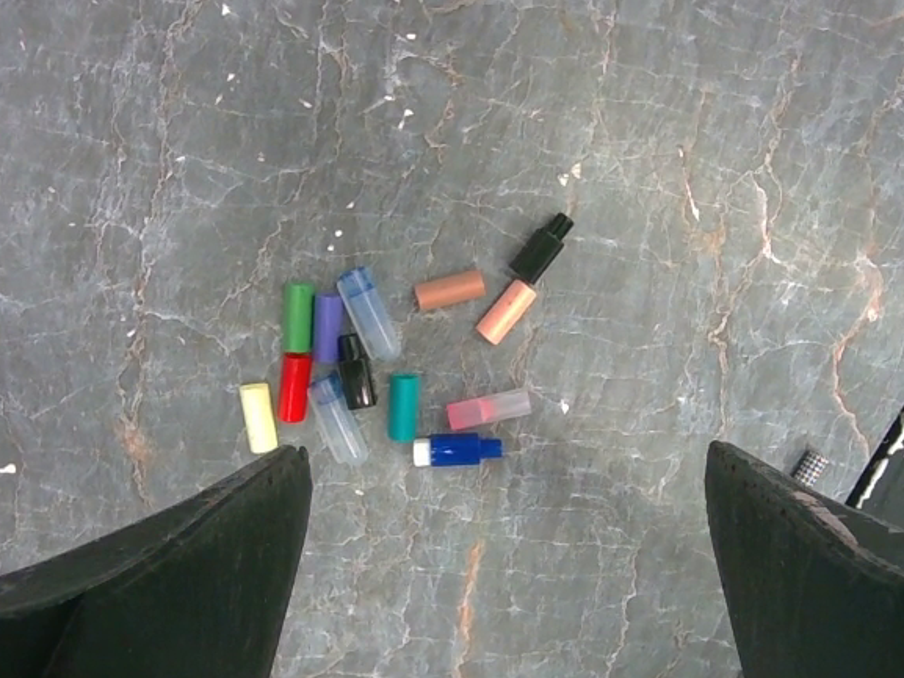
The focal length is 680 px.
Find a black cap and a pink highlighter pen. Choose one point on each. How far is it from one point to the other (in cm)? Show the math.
Black cap: at (533, 260), depth ≈ 30.2 cm
Pink highlighter pen: at (491, 409), depth ≈ 31.6 cm
Difference in the image plane ≈ 7.0 cm
Depth difference = 31.6 - 30.2 = 1.4 cm
Straight-line distance = √(difference in the image plane² + depth difference²) = √(7.0² + 1.4²) = 7.1 cm
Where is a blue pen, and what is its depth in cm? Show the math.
Location: (441, 450)
Opposite edges: (412, 450), (502, 450)
Size in the image = 502 - 412 = 90 px
True size ≈ 4.1 cm
Distance from the camera = focal length × true size / size in the image = 680 × 4.1 / 90 = 31.0 cm
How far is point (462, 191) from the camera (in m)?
0.303
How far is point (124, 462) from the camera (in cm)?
31.0
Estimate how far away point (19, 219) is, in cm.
28.5
